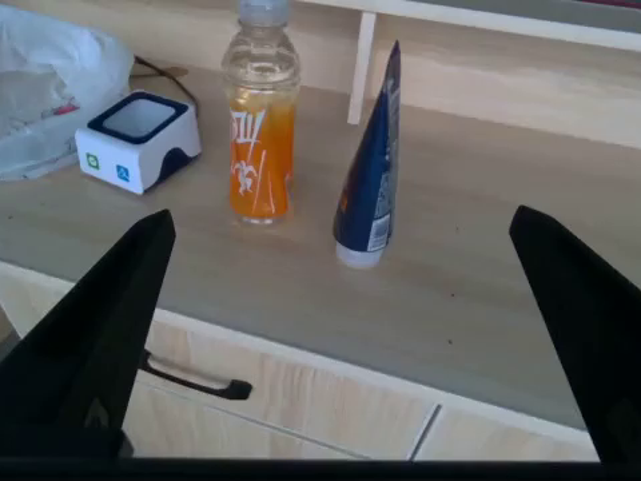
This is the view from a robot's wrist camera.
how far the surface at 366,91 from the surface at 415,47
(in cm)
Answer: About 10.2 cm, straight-line.
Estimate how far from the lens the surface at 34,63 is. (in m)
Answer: Maybe 0.643 m.
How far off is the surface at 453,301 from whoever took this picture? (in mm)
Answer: It's roughly 428 mm from the lens.
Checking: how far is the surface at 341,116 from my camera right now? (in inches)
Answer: I'd estimate 26.7 in.
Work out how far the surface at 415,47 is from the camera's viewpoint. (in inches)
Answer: The surface at 415,47 sits about 26.0 in away.
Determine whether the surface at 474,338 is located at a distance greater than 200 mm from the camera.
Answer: Yes
